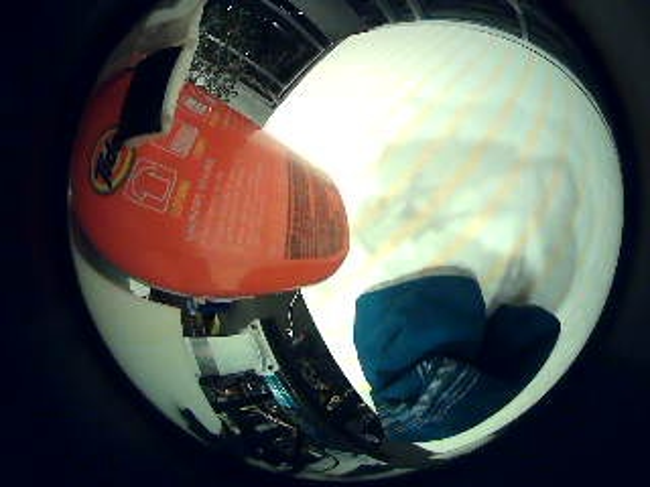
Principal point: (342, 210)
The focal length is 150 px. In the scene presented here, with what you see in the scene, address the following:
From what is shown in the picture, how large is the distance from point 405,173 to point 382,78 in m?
0.361

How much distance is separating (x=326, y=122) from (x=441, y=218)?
43.4cm

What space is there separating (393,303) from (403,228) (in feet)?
0.371

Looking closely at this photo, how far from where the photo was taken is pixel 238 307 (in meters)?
0.441

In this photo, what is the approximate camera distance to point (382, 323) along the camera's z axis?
0.460 feet

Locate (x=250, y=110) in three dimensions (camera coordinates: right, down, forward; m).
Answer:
(-1.732, -1.639, 2.229)

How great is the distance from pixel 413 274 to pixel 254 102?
3266 millimetres

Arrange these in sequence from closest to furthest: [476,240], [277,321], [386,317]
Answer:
1. [386,317]
2. [476,240]
3. [277,321]

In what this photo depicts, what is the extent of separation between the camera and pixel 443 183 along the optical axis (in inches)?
8.44

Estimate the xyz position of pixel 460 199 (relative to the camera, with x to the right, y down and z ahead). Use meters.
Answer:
(0.167, -0.002, 0.194)

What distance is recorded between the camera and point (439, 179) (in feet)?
0.721

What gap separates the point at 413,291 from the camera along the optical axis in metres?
0.155

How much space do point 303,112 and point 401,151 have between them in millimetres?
529

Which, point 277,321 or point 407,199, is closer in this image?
point 407,199

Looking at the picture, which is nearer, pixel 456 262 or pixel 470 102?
pixel 456 262

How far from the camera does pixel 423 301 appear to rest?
13.4cm

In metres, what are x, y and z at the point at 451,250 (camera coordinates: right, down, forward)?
(0.145, 0.068, 0.180)

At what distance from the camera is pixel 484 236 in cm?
15.9

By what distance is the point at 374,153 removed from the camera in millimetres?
310

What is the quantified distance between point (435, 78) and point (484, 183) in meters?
0.304

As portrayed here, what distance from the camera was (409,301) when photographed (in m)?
0.143

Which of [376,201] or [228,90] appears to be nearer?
[376,201]

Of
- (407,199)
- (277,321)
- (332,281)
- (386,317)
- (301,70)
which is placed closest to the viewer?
(386,317)
